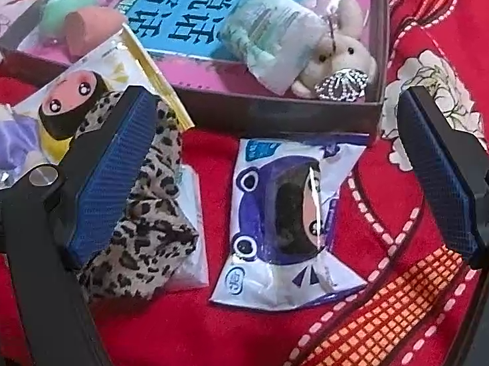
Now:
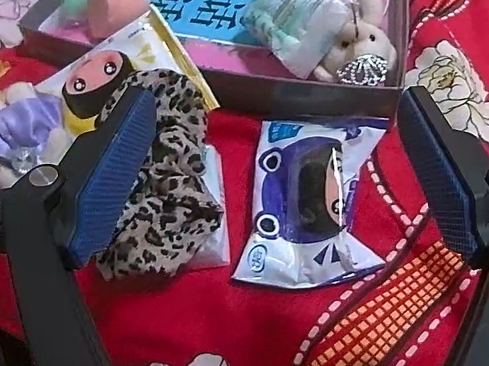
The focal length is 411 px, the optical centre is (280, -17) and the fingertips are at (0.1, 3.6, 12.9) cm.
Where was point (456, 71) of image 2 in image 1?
[439, 82]
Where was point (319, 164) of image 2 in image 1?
[297, 184]
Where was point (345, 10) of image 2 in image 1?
[321, 24]
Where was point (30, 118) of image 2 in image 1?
[7, 141]
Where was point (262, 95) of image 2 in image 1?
[238, 113]
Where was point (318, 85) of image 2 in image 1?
[295, 102]
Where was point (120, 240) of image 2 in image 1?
[95, 264]
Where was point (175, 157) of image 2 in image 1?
[146, 181]
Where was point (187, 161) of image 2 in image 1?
[160, 184]
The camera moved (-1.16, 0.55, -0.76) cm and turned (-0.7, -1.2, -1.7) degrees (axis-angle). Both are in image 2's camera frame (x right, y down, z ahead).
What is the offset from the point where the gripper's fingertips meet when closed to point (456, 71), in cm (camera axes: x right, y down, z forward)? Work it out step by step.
Match in image 1: (439, 82)
Lens distortion: too large to triangulate
Estimated depth ≈ 25.3 cm
Right of the camera ≈ 11.8 cm
Down from the camera ≈ 5.9 cm
Offset = (right, down, depth) - fingertips = (11.8, 5.9, 25.3) - (0.1, 3.6, 12.9) = (11.7, 2.3, 12.4) cm
Is that point where the fingertips would close? no
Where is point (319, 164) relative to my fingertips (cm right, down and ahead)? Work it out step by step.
Match in image 1: (297, 184)
Lens distortion: too large to triangulate
Estimated depth ≈ 20.2 cm
Right of the camera ≈ 2.1 cm
Down from the camera ≈ 9.6 cm
Offset = (right, down, depth) - fingertips = (2.1, 9.6, 20.2) - (0.1, 3.6, 12.9) = (2.0, 6.0, 7.3) cm
Is that point where the fingertips would close? no
